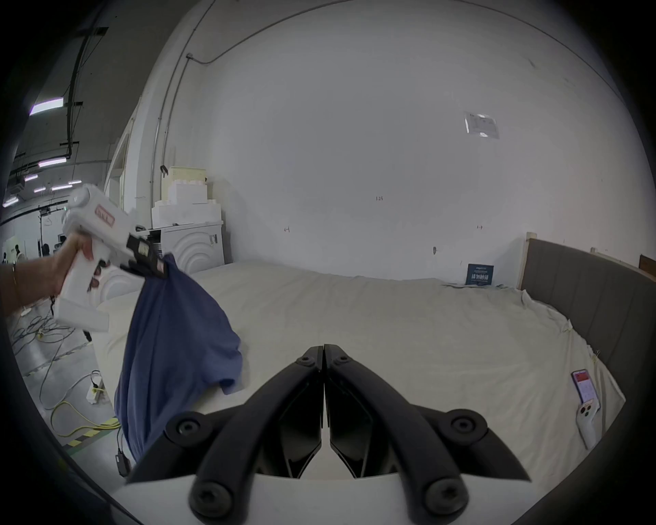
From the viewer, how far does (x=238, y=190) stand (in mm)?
1463

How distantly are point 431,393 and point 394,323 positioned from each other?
295mm

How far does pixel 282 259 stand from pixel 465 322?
1.22 metres

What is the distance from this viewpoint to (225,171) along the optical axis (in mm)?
1483

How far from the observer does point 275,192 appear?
1326mm

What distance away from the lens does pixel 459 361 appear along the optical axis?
0.38m

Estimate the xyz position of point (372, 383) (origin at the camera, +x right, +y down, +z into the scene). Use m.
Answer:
(0.017, 0.048, 0.066)

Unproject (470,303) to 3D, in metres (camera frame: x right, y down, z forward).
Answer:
(0.608, 0.172, 0.677)

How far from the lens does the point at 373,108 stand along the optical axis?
0.94m

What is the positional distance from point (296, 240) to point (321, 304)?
2.281 ft

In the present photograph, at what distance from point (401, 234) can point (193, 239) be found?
1.41 meters

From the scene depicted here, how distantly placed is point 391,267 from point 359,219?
0.34m

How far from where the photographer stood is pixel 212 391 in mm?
306

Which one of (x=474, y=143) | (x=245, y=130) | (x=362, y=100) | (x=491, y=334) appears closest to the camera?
(x=491, y=334)

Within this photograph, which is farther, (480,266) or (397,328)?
(480,266)

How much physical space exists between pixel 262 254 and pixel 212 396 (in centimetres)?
127.2

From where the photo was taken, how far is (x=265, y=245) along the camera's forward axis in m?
1.46

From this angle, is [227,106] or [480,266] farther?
[227,106]

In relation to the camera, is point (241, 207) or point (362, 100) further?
point (241, 207)

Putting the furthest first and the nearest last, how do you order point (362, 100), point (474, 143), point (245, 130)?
point (245, 130) > point (362, 100) > point (474, 143)

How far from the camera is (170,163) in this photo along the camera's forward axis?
1.48 m

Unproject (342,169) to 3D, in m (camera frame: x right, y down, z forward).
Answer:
(0.087, -0.581, 1.115)

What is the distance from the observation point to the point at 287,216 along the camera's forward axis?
52.25 inches
